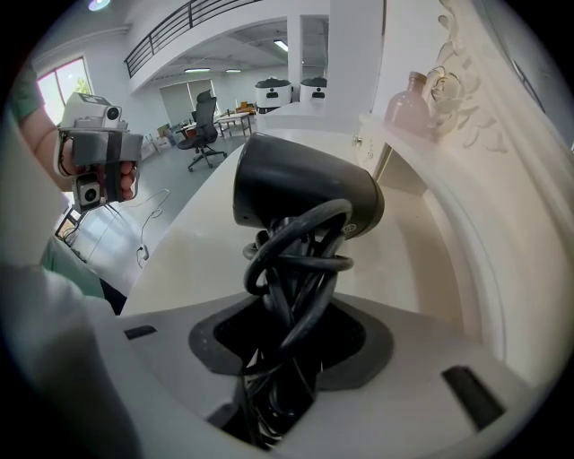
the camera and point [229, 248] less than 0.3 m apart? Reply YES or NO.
YES.

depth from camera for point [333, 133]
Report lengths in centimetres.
Around 39.2 cm.

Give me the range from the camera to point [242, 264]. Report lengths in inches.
Around 5.1 in.

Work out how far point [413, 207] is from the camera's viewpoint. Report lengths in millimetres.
Around 174 mm.

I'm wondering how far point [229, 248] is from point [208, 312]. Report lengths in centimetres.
Around 6.9 cm.

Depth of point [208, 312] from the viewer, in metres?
Around 0.105 m.

